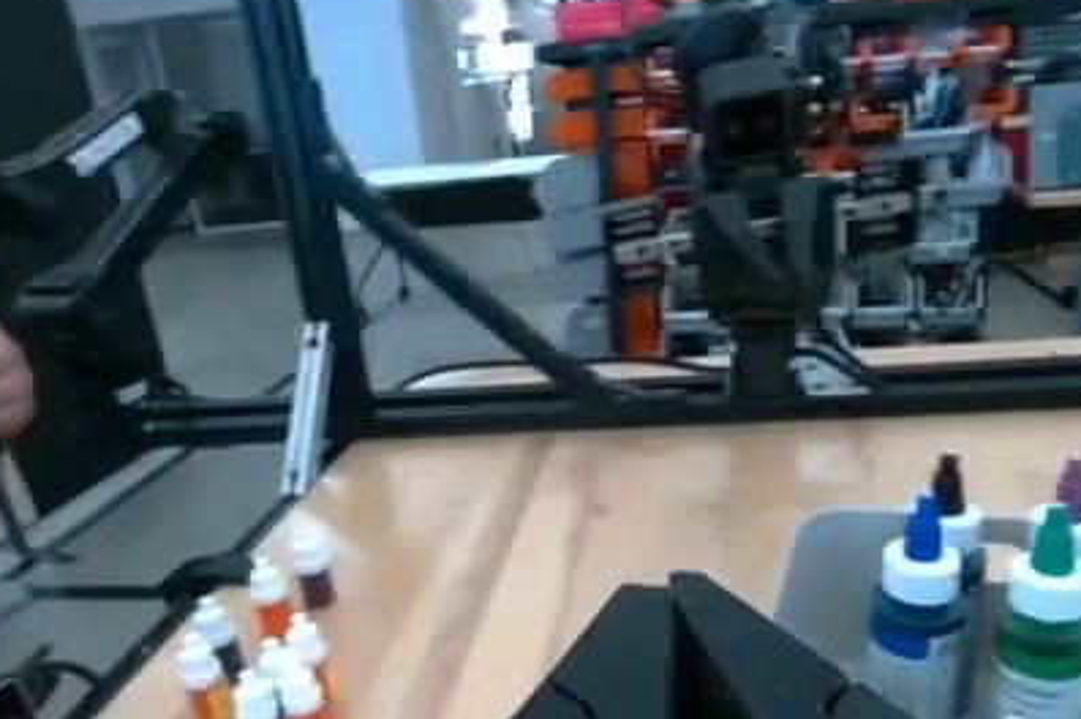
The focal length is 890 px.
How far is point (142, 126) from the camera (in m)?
0.80
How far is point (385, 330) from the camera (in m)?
3.79
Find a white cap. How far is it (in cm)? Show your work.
Position in the image: (918, 584)
Edge pixels: (883, 571), (959, 571)
Apparent size = 959 - 883 = 76 px
Real size ≈ 2.7 cm
Depth = focal length * real size / apparent size = 890 * 2.7 / 76 = 31.6 cm
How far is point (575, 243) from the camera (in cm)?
263.2
